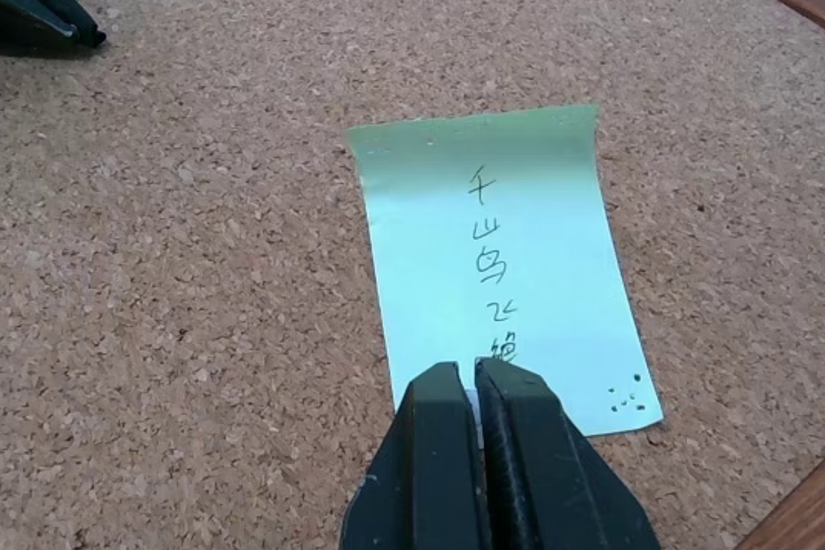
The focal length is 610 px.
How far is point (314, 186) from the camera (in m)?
0.140
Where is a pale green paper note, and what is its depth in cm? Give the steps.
Location: (492, 241)
Edge pixels: (380, 298), (615, 258)
Apparent span = √((615 - 380)² + (298 - 258)²) = 238 px
True span ≈ 5.3 cm
Depth = focal length · true span / apparent span = 610 · 5.3 / 238 = 13.6 cm
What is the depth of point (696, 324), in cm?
12.8
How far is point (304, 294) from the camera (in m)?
0.126
